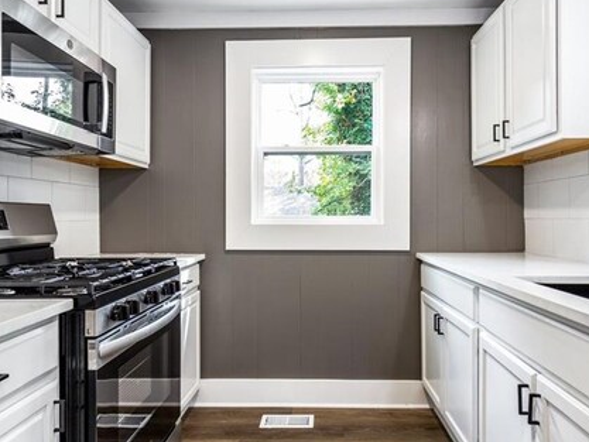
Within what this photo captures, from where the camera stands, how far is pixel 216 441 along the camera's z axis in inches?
97.8

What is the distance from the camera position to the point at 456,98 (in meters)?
2.96

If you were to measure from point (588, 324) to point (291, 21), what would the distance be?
2461 millimetres

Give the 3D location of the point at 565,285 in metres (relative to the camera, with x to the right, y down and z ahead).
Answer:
(0.99, 0.24, 1.78)

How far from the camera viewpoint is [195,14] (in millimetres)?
3012

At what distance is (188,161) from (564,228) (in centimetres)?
212

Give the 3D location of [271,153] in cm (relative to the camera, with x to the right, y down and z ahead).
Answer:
(-14, -41, 309)

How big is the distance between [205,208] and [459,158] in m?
1.55

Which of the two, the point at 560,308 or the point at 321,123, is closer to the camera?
the point at 560,308

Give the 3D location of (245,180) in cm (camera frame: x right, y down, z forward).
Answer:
(-29, -24, 302)

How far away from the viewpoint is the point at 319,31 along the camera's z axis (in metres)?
2.99

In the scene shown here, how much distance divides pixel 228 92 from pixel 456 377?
2027mm

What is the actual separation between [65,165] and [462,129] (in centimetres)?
223

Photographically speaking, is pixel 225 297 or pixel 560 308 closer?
pixel 560 308

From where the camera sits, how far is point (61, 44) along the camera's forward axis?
1.90 meters

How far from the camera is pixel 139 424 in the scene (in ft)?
5.61

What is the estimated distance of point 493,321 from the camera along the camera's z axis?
5.63 feet

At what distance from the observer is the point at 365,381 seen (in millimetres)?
2939

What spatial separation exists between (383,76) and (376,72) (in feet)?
0.20

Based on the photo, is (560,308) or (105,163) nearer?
(560,308)

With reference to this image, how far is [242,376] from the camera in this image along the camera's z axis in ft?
9.80
